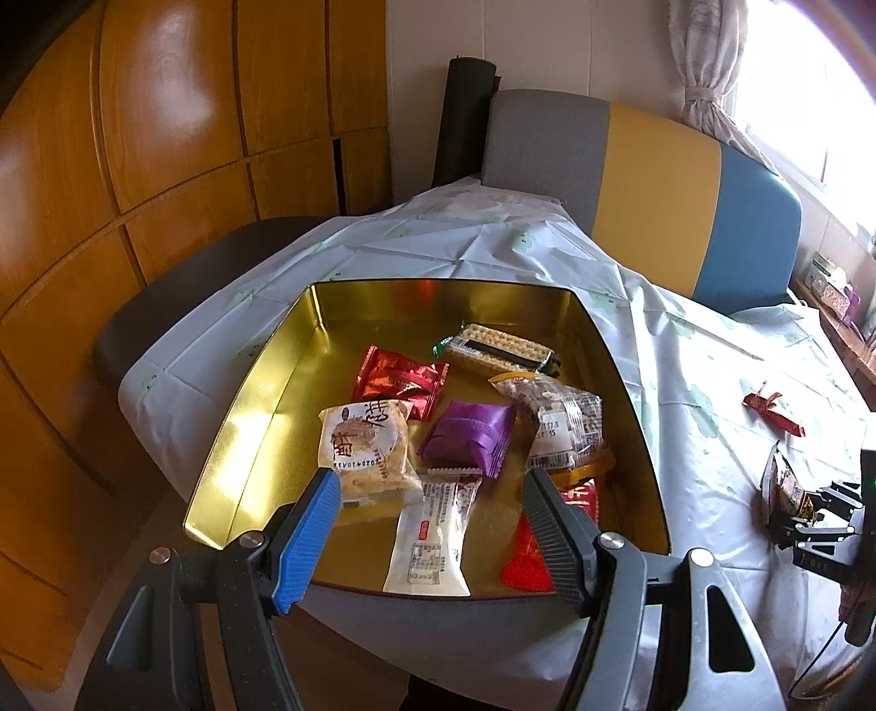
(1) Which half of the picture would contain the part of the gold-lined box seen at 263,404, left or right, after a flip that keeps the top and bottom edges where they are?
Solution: Right
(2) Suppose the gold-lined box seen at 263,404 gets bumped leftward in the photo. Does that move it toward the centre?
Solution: No
